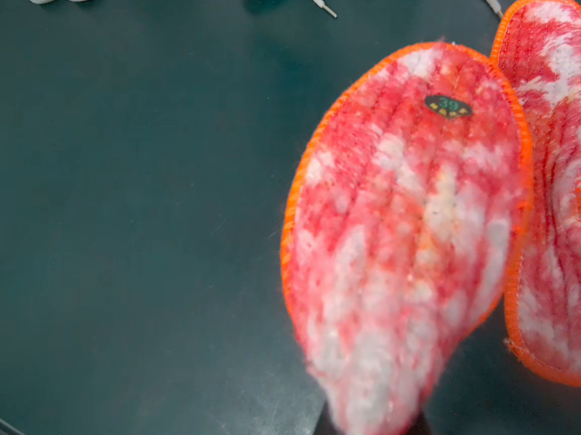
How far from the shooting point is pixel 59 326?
1.089 ft

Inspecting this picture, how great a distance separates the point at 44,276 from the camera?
359 millimetres

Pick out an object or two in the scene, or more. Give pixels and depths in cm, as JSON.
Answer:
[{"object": "matching insole", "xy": [562, 214], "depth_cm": 16.5}, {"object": "red-and-white insole", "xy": [402, 224], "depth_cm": 7.3}]

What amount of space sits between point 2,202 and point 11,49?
0.761 feet

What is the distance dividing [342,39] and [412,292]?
0.276 metres

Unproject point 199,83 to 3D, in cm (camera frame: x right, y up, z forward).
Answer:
(-8.5, 12.3, 35.1)

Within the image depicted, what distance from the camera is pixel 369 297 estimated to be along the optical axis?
69mm

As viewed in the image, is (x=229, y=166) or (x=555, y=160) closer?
(x=555, y=160)

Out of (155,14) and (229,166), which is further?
(155,14)

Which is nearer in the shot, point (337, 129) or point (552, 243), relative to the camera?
point (337, 129)

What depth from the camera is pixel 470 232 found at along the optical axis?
72 mm

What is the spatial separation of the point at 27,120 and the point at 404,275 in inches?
20.26

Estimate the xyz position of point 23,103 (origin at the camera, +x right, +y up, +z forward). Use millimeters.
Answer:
(-307, 129, 471)

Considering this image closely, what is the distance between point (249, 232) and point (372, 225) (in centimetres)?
20.6

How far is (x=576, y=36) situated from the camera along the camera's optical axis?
191 millimetres

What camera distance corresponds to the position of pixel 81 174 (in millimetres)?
382

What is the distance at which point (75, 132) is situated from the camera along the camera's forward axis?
40.9 cm

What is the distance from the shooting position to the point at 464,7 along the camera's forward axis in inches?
9.65
